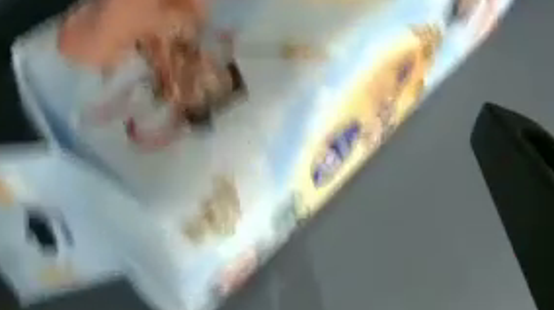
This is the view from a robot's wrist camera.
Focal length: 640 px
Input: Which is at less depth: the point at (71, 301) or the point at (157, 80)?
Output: the point at (157, 80)
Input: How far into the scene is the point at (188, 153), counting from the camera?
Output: 17.6 centimeters
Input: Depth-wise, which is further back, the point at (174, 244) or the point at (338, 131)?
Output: the point at (338, 131)
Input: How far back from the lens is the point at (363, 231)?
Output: 28.0 centimeters
